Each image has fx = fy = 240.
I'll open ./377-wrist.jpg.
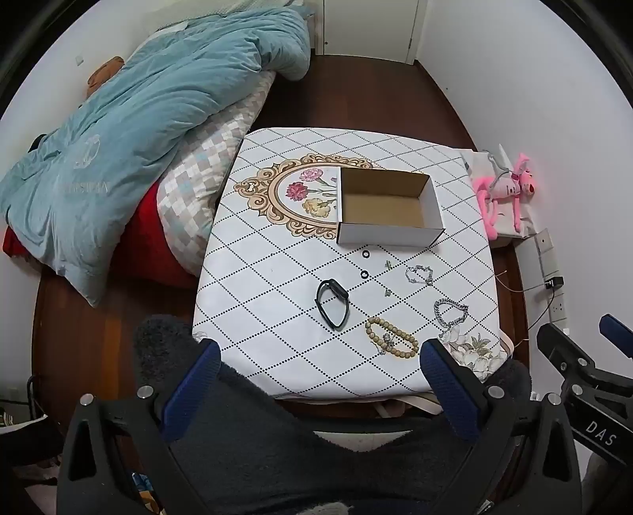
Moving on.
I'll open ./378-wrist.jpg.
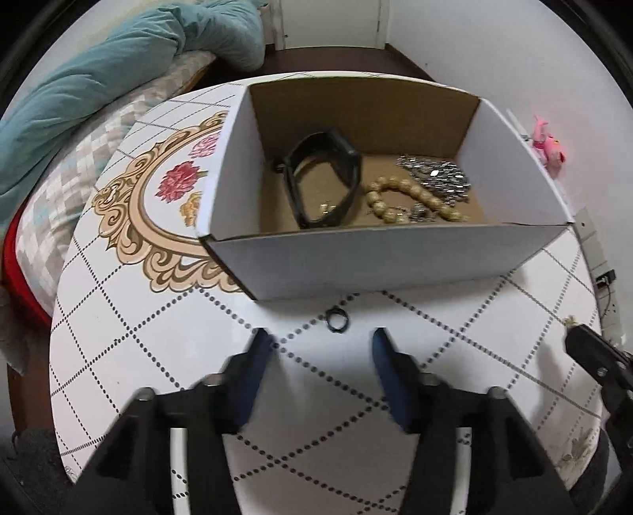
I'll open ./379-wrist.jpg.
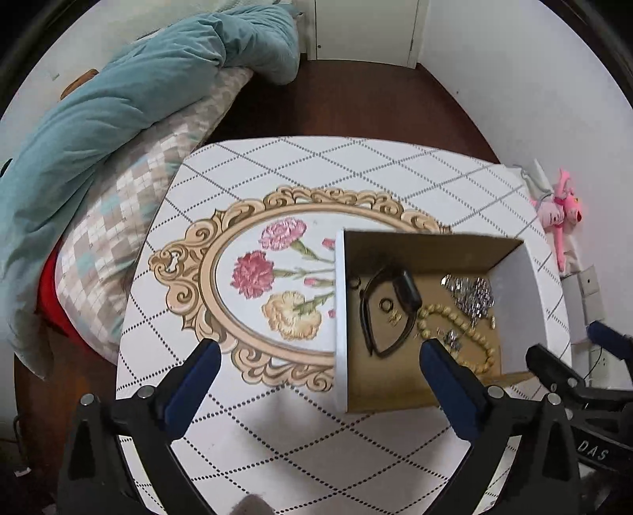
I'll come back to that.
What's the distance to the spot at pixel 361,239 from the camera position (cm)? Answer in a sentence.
That's 17.5 cm.
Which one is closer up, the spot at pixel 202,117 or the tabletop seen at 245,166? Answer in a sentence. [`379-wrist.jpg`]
The tabletop seen at 245,166 is in front.
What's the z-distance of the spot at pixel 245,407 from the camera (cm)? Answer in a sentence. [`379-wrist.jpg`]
I'd estimate 18.1 cm.
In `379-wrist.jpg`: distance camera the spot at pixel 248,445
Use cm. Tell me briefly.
16.6 cm, roughly.
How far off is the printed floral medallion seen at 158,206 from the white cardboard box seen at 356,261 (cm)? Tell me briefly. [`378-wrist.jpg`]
Just about 17.6 cm.
